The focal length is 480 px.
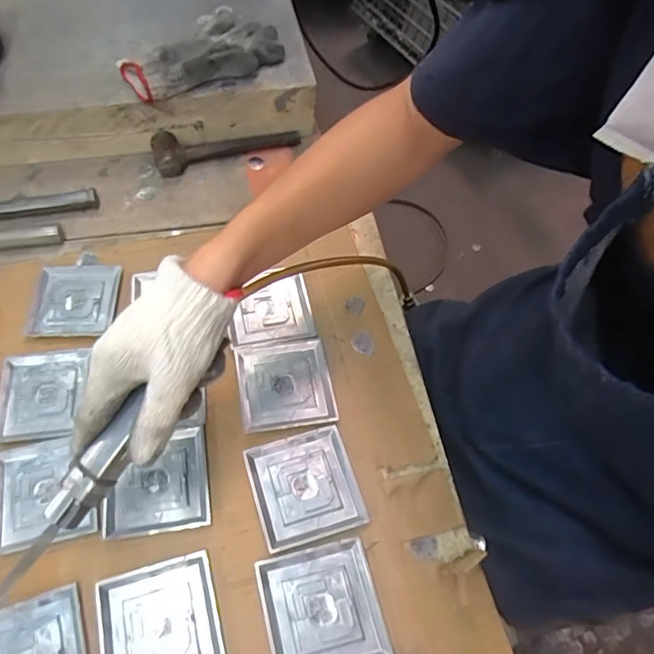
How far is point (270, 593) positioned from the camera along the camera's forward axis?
372 millimetres

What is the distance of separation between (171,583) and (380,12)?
186.8 centimetres

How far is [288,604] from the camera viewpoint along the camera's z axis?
0.369 m

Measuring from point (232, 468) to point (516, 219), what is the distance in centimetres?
131.8

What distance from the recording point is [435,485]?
0.433 meters

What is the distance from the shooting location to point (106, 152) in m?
0.599

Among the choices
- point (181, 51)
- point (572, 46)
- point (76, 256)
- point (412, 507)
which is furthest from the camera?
point (181, 51)

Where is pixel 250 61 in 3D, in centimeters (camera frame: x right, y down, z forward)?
(-9.5, -31.7, 58.0)

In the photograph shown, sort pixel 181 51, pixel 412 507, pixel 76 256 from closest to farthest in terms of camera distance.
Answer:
pixel 412 507
pixel 76 256
pixel 181 51

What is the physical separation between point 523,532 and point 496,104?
0.352 metres

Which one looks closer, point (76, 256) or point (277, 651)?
point (277, 651)

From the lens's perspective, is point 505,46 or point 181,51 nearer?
point 505,46

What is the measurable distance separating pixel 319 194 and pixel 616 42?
0.637ft

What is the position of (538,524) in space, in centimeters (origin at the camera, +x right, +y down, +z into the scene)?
(18.5, 17.6, 43.5)

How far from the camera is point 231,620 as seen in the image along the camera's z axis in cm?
36.2

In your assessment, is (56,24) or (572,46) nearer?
(572,46)

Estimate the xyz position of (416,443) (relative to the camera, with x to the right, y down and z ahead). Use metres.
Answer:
(0.081, 0.109, 0.450)

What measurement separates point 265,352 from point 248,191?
0.787ft

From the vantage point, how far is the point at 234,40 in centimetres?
58.8

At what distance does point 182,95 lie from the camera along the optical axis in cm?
57.2

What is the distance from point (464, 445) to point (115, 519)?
1.063 ft

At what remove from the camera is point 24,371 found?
1.464 ft

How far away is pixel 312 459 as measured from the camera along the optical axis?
0.430m
